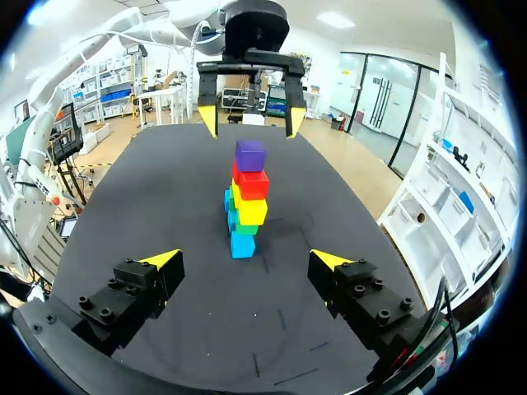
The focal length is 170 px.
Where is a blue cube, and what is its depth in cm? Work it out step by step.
Pixel: (242, 243)
Opposite edges: (230, 244), (254, 244)
Size in the image = 254 - 230 = 24 px
Actual size ~ 3.3 cm
Distance = focal length * actual size / size in the image = 170 * 3.3 / 24 = 23.4 cm
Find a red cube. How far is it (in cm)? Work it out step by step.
Pixel: (253, 184)
Opposite edges: (239, 186), (268, 184)
Size in the image = sqrt((268 - 239)**2 + (186 - 184)**2) = 29 px
Actual size ~ 3.5 cm
Distance = focal length * actual size / size in the image = 170 * 3.5 / 29 = 20.5 cm
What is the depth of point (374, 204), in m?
1.68
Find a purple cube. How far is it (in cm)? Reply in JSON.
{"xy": [251, 152], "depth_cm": 19.4}
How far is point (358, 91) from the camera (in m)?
3.25
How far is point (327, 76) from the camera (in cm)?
371.0
